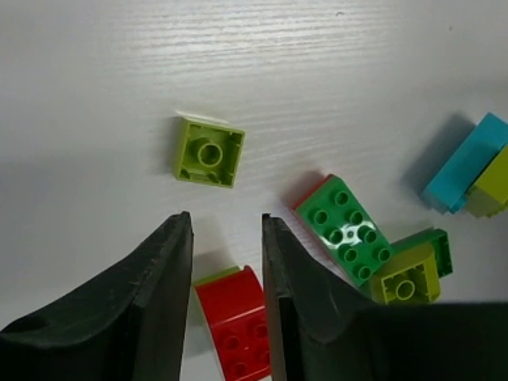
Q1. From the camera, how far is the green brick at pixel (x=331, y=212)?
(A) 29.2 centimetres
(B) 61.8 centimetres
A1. (A) 29.2 centimetres

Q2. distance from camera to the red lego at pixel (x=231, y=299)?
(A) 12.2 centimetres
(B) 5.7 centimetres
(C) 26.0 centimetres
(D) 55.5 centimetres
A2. (C) 26.0 centimetres

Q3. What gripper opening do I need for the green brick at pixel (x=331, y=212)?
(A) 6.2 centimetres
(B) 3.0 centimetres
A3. (B) 3.0 centimetres

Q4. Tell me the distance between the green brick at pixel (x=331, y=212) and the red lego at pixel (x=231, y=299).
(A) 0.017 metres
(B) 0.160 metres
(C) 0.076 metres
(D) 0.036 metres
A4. (C) 0.076 metres

